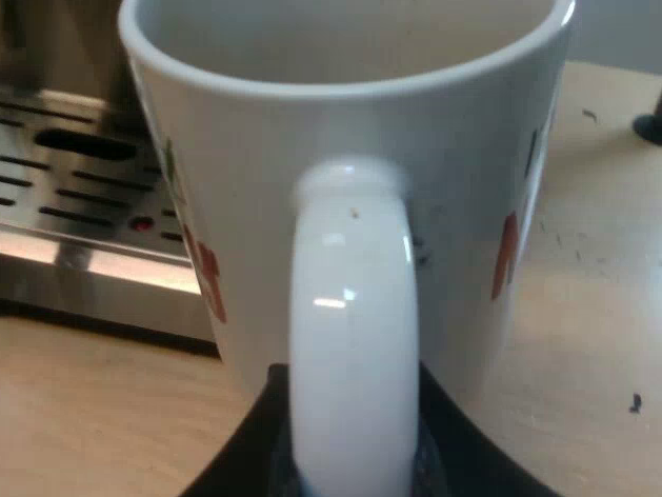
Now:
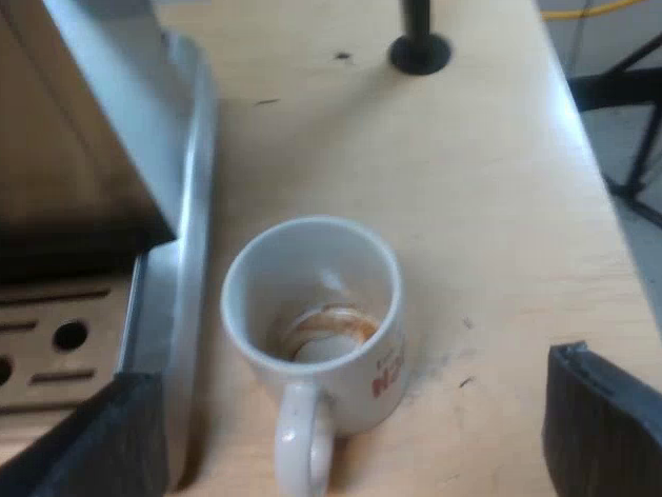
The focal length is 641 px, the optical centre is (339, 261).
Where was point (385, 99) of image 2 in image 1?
[628, 156]
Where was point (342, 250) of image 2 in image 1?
out of view
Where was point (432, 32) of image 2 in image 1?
out of view
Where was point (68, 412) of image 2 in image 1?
hidden
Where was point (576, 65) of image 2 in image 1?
out of view
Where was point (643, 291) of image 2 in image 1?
out of view
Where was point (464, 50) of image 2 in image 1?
out of view
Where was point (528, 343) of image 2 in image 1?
out of view
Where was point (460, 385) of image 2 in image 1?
out of view
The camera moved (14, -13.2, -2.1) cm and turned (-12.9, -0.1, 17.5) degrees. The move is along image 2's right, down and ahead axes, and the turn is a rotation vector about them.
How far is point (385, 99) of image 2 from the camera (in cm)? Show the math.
In image 1: (628, 156)
Lens distortion: small
Corrected for the turn = (628, 156) rotated by (12.9, 0.1, -17.5) degrees = (581, -91)
Shift in x = 581 - 385 = 196 px
Pixels from centre = 581 - 339 = 242 px
Depth = (focal length * move right - pixels from centre * move ahead) / shift = (641 * 14 - 242 * (-2.1)) / 196 = (8974 - (-508.2)) / 196 = 9482.2 / 196 = 48.4 cm
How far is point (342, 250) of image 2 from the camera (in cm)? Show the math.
In image 1: out of view, so can't triangulate
Estimated depth: about 32.3 cm
